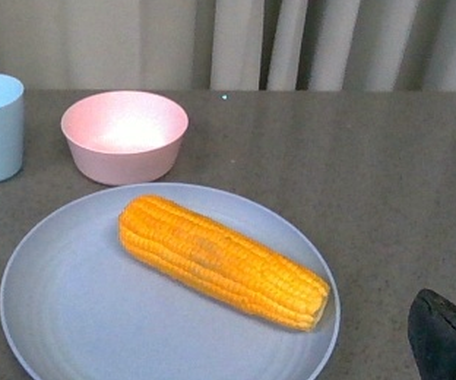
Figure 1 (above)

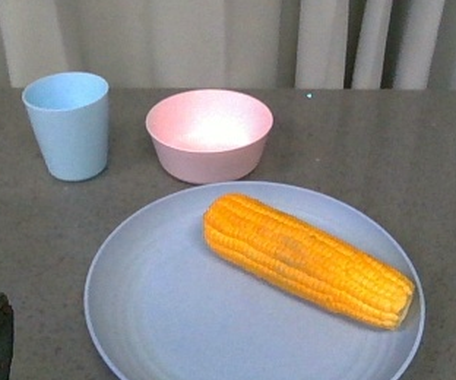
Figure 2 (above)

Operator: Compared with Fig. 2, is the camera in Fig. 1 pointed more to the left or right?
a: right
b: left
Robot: a
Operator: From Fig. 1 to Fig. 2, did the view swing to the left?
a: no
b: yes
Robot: b
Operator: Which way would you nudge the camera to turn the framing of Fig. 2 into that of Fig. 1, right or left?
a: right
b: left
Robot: a
